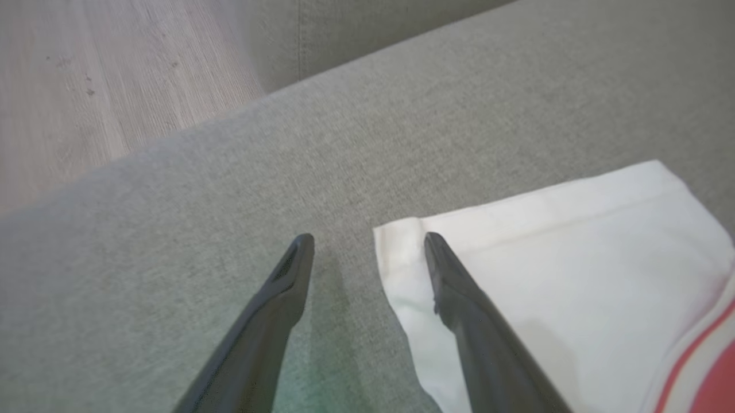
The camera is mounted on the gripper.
Taking depth into account, the white sleeve at (x=574, y=257) and point (x=398, y=305) are 3 in apart.
The depth at the white sleeve at (x=574, y=257) is 4 in.
The distance between the lens and point (x=639, y=164) is 5 in.
Of the two, point (x=472, y=297) and point (x=120, y=268), the one nearest the camera is point (x=472, y=297).
Point (x=484, y=251) appears at a camera distance of 4 in.
The distance from the camera to point (x=161, y=128) comes out to 19 in.
Of point (x=398, y=305) and point (x=184, y=63), the lower depth value goes to point (x=398, y=305).
